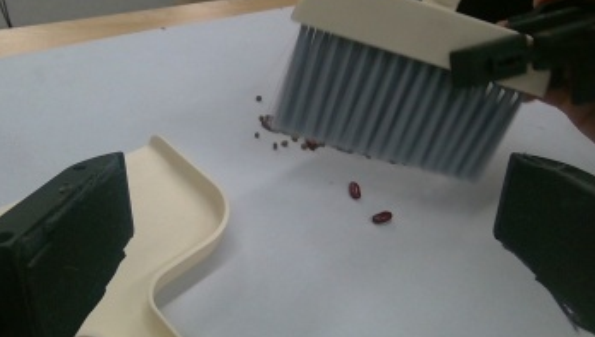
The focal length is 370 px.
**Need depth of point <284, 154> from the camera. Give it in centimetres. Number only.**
29.7

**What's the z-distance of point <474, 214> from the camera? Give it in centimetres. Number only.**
29.2

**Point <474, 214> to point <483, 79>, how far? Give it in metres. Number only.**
0.117

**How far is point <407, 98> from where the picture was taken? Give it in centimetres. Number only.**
23.5

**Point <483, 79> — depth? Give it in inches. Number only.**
8.6

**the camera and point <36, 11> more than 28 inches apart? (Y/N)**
Y

